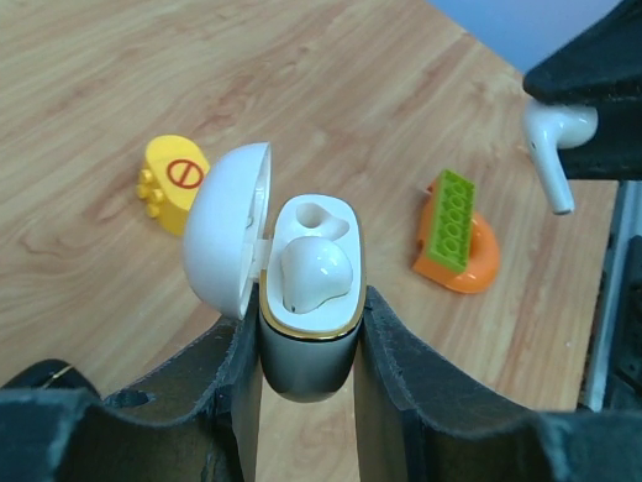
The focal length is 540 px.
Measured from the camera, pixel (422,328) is 40 cm away.
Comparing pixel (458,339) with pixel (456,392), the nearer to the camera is pixel (456,392).
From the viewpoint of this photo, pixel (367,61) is 56 cm away.
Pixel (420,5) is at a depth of 68 cm.
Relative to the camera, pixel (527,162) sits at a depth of 59 cm.
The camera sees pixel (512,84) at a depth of 67 cm.
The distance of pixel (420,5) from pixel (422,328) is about 47 cm.
